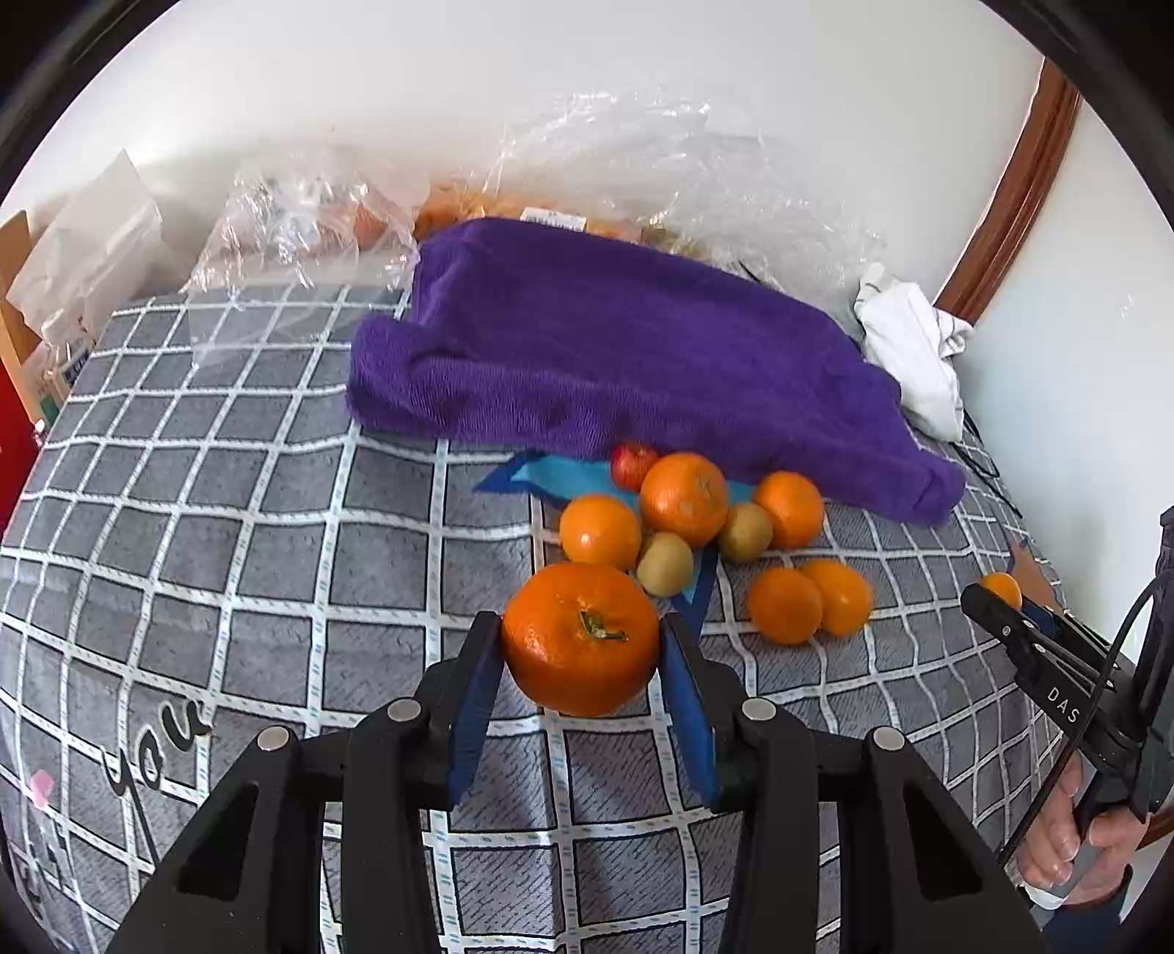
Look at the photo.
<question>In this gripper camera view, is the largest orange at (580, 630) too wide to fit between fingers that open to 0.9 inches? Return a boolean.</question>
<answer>true</answer>
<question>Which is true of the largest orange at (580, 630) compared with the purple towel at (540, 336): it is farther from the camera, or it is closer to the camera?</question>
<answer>closer</answer>
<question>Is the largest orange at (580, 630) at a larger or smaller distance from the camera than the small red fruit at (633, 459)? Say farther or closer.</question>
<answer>closer</answer>
